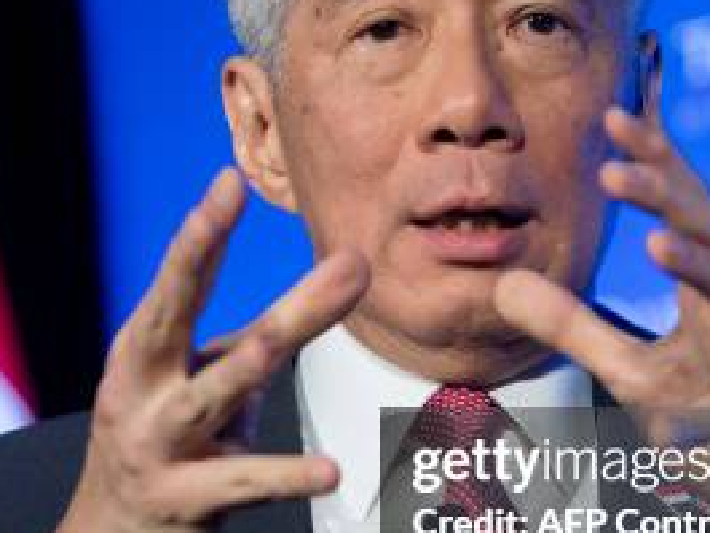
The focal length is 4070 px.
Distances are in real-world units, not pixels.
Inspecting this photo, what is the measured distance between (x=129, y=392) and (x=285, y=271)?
9.27ft

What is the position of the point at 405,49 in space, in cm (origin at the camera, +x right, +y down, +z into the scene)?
(4, -17, 319)

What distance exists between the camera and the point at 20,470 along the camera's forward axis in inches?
128

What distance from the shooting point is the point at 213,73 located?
5.75m

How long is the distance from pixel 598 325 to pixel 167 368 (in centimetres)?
26

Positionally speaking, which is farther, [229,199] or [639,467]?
[639,467]

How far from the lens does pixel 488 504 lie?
2970 mm

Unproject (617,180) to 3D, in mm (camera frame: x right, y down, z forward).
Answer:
(139, -46, 2170)

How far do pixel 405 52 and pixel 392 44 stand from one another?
0.02 m

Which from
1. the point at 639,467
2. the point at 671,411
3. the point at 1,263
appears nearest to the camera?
the point at 671,411

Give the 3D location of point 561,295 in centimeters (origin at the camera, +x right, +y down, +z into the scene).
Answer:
(12, 2, 230)

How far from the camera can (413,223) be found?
3.05 metres

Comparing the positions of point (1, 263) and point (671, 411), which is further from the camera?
point (1, 263)

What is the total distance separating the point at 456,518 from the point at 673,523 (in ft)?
0.53

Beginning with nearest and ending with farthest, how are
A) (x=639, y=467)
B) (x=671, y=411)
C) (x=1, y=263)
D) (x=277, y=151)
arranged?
(x=671, y=411) → (x=639, y=467) → (x=277, y=151) → (x=1, y=263)

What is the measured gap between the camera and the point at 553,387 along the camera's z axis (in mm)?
3242

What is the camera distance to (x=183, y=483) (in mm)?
2345

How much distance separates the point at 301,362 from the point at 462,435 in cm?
38

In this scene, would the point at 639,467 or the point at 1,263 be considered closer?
the point at 639,467

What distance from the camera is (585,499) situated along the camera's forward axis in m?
3.05

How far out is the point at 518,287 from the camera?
2307mm

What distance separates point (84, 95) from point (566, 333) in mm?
3951

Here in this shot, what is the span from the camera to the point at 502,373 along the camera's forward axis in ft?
10.7
